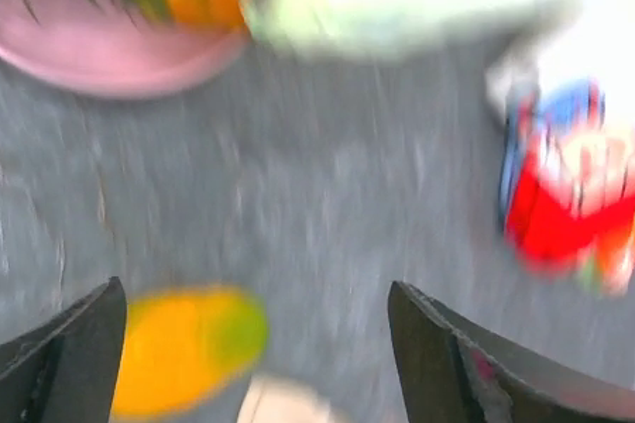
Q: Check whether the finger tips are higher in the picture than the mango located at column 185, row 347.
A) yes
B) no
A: A
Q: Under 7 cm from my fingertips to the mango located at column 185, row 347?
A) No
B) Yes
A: A
